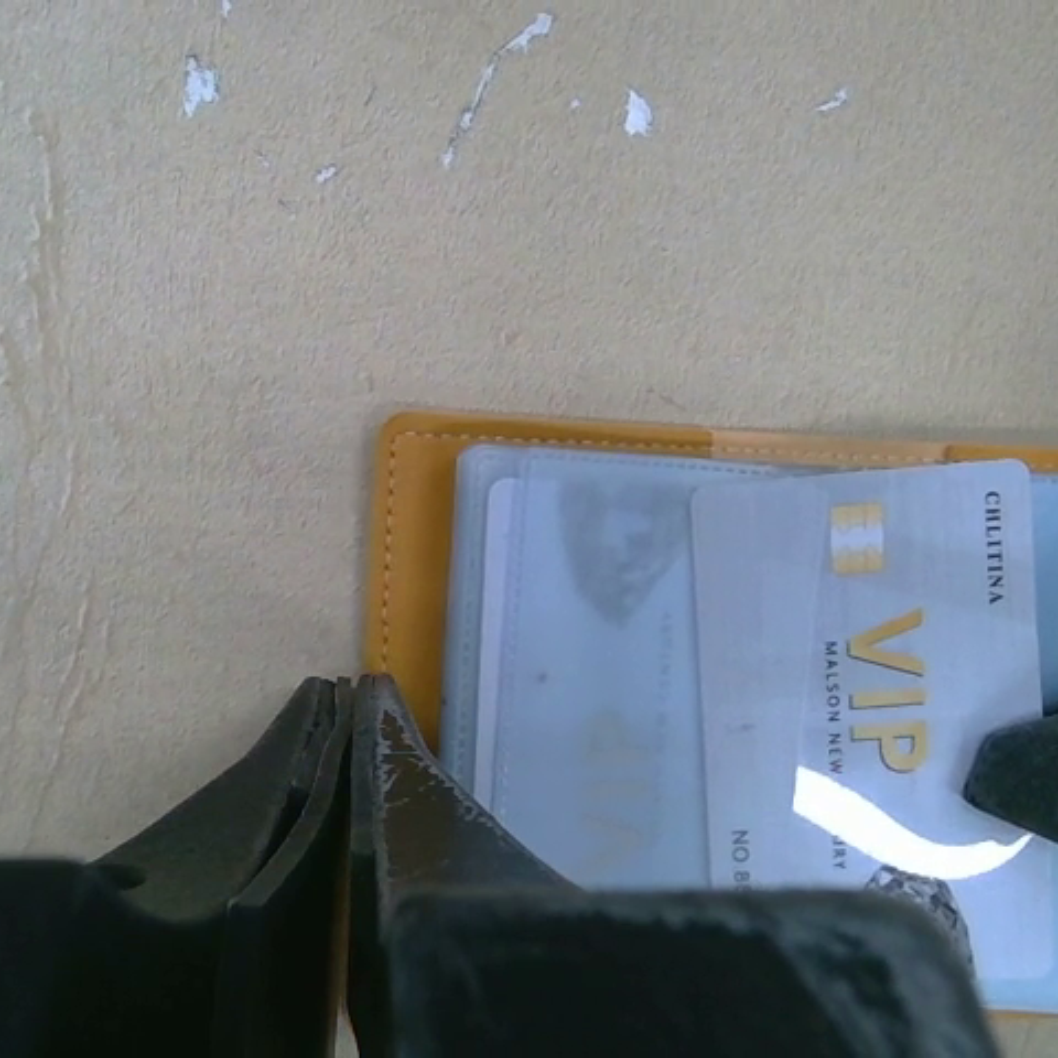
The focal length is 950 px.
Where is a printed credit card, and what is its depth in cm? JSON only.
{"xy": [865, 571], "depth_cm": 15.1}
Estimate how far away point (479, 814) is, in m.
0.089
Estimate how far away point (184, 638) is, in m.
0.147
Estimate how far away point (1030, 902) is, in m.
0.155
